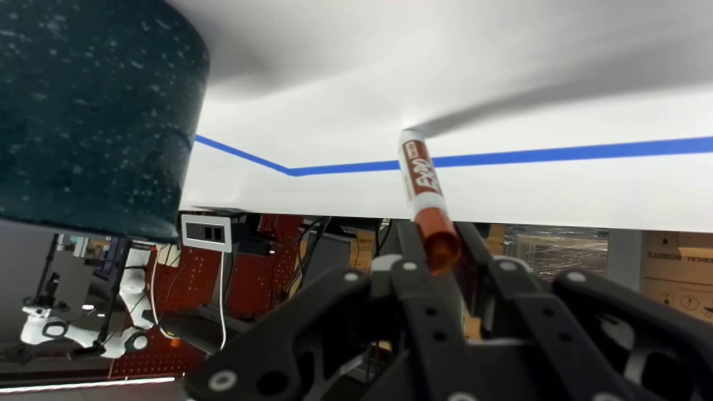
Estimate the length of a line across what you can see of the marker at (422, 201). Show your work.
Physical size ≈ 1.5 cm
Edges: (409, 206), (442, 194)
Size in pixels = √((442 − 409)² + (206 − 194)²) = 35 px
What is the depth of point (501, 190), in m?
0.357
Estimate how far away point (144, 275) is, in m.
2.391
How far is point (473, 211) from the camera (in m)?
0.471
